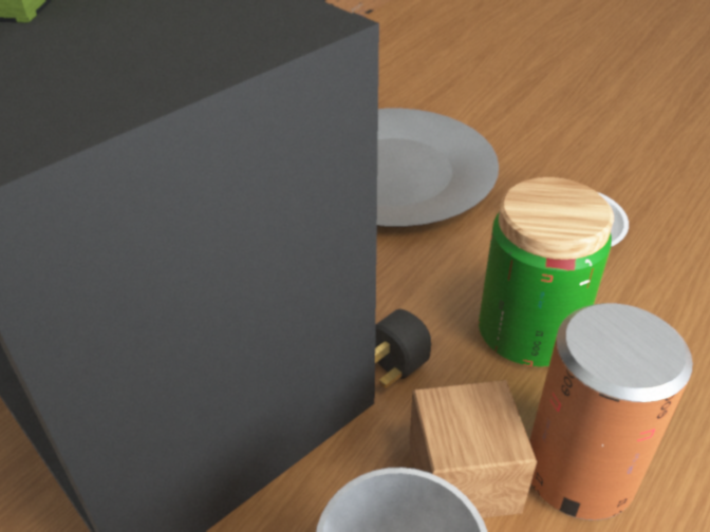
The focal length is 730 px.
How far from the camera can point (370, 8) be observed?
101.00 inches

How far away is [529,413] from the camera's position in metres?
0.498

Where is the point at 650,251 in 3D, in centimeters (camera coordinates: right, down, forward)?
(24.3, -1.2, 61.7)

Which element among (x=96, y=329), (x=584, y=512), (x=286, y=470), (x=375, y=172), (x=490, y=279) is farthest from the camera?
(x=490, y=279)

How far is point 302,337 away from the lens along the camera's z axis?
40.3 cm

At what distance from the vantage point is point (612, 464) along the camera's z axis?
397 millimetres

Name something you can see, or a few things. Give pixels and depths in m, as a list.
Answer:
- can (605, 407): 0.369 m
- jar (542, 265): 0.460 m
- plug (400, 345): 0.492 m
- cube (473, 443): 0.413 m

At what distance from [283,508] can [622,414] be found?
206 millimetres

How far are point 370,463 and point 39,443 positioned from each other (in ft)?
0.698

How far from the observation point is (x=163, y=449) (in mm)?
366

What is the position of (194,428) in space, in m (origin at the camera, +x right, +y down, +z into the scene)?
(-0.083, 0.084, 0.376)

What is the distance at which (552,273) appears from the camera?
0.461 metres

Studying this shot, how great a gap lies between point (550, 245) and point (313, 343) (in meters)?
0.157

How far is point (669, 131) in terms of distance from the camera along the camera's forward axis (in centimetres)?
75.1

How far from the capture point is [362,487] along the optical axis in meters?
0.371

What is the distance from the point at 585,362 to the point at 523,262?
0.105 meters

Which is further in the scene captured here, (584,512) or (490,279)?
(490,279)

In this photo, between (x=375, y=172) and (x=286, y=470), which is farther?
(x=286, y=470)
